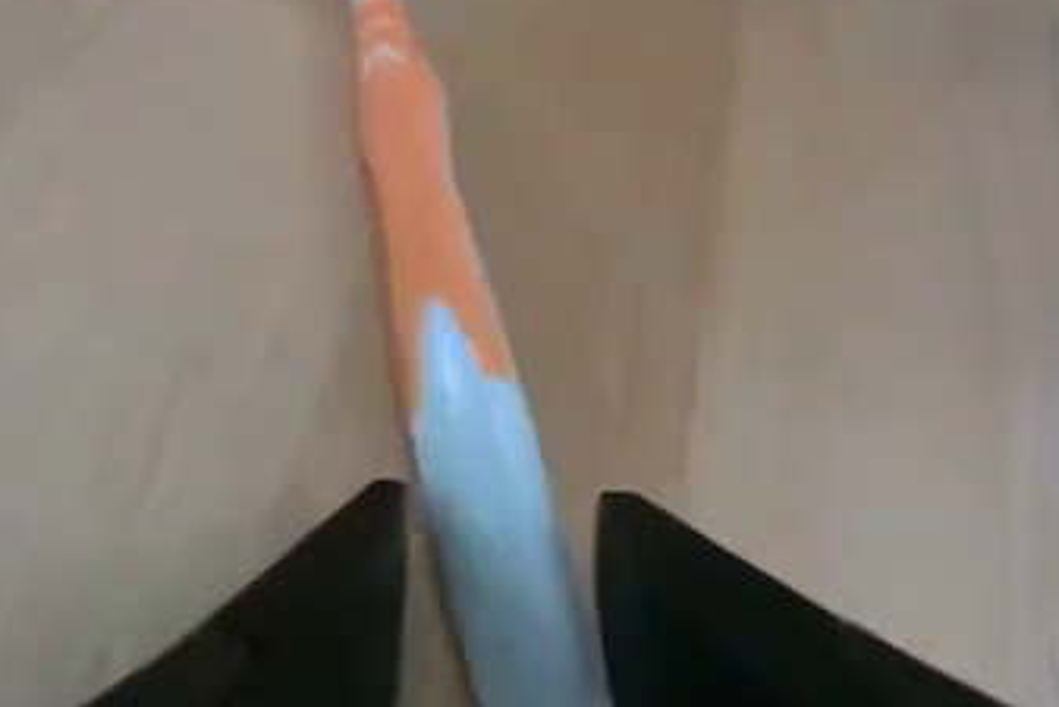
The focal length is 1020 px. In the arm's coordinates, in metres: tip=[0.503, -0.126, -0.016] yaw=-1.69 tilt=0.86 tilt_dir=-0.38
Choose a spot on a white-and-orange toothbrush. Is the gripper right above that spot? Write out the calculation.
White-and-orange toothbrush: pixel (510, 586)
Spot straight below the gripper: (493, 533)
Error right in the image ≈ -0.006 m
Error up in the image ≈ -0.011 m
Image right, in the arm's axes = (cos(yaw), sin(yaw)) = (cos(-1.69), sin(-1.69)) = (-0.119, -0.993)
Image up, in the arm's axes = (-sin(yaw), cos(yaw)) = (0.993, -0.119)
Move = error right × image right + error up × image up = -0.006 × (-0.119, -0.993) + (-0.011) × (0.993, -0.119) = (-0.010, 0.007) m
Goal = tip + move = (0.503, -0.126) + (-0.010, 0.007) = (0.493, -0.119) m
Length of the move = √((-0.010)² + 0.007²) = 0.012 m
Lined up (within 0.02 m)? 0.012 < 0.02, so yes
